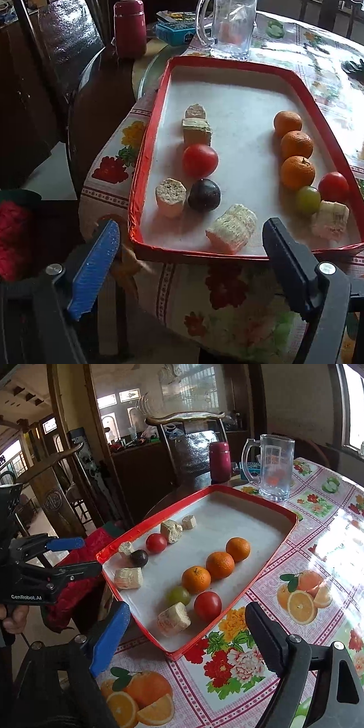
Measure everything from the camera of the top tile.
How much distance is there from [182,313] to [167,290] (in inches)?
0.94

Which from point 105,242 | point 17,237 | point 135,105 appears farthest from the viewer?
point 17,237

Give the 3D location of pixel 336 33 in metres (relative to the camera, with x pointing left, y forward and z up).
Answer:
(-1.074, 1.107, 1.009)

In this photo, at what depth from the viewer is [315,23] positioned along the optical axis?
1131 mm

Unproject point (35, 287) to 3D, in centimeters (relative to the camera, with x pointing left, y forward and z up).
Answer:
(5.2, 6.4, -3.8)

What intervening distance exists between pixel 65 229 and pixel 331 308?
0.458 meters

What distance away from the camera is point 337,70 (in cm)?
41.0

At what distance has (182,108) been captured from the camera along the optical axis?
28.8 cm

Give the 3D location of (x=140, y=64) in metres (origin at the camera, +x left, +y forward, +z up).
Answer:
(0.090, 0.442, 0.246)

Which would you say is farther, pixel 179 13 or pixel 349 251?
pixel 179 13

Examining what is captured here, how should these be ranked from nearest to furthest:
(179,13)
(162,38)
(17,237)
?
1. (17,237)
2. (162,38)
3. (179,13)

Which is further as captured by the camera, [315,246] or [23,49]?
[23,49]

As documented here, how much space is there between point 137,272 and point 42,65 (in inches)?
23.20

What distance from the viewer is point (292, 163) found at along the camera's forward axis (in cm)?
20.1

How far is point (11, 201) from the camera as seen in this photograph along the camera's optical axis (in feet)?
1.340

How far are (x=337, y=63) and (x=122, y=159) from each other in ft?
1.803

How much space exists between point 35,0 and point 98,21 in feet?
1.915

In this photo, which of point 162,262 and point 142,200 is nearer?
point 162,262

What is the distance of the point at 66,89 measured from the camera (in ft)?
1.955

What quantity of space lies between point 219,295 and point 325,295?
118 millimetres

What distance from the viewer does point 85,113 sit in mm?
335

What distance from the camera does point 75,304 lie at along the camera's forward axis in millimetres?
66

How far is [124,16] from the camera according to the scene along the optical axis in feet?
1.257
